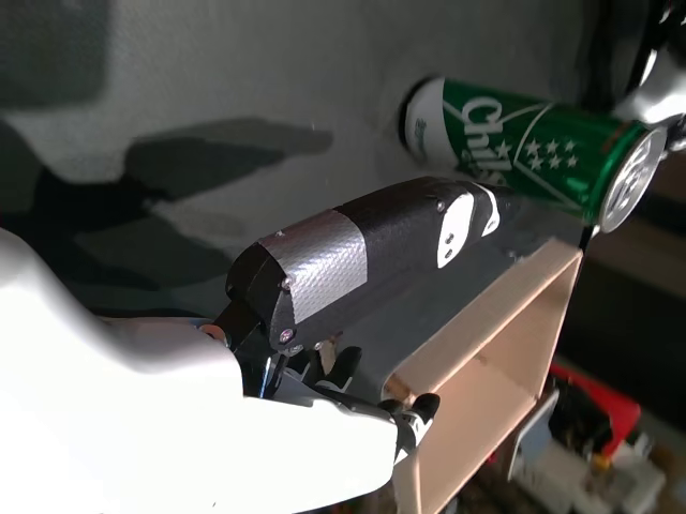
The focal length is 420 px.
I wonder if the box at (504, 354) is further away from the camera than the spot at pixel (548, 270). Yes
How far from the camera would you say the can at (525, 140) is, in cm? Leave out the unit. 21
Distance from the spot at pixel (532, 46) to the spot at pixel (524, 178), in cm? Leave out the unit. 16
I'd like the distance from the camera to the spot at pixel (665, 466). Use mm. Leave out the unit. 3271
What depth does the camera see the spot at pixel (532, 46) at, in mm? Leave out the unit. 315
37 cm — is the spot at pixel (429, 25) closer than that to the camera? Yes
